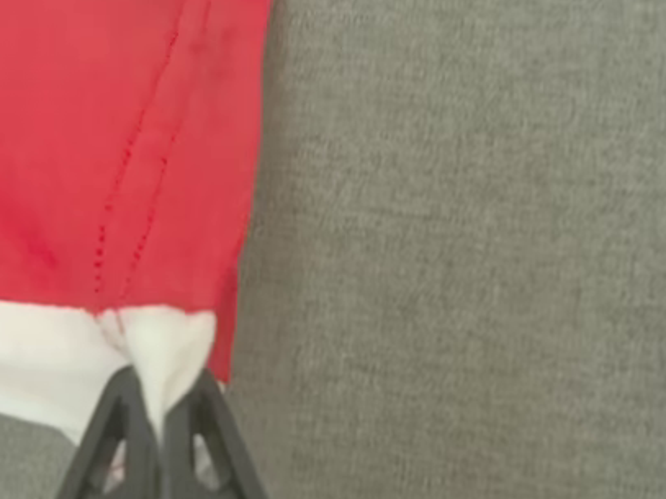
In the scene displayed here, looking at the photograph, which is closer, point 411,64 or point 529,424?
point 529,424

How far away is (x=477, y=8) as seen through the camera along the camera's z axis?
0.650ft

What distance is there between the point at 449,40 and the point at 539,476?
0.099 m

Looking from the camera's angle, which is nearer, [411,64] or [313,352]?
[313,352]

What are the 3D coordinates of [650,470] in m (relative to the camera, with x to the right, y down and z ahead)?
(0.061, 0.043, 0.162)

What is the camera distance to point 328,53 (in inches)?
7.66

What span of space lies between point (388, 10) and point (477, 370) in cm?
8.7

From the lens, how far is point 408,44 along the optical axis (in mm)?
195

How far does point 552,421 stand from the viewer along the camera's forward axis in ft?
0.541

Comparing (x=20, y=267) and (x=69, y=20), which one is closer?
(x=20, y=267)

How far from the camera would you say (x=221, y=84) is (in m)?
0.187

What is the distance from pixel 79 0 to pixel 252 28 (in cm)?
4.2

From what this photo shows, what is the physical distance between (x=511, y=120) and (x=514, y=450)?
2.82 inches

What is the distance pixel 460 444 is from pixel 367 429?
0.019m

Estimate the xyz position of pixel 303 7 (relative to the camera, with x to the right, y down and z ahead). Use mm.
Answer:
(-8, -57, 200)

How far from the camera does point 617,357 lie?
16.9cm

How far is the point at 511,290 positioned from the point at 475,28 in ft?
0.204

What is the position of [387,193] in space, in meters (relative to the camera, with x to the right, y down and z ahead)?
(0.011, -0.012, 0.181)

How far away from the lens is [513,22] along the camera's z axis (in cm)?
19.7

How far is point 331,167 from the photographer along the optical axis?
0.184 metres

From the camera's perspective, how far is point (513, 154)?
0.184 m
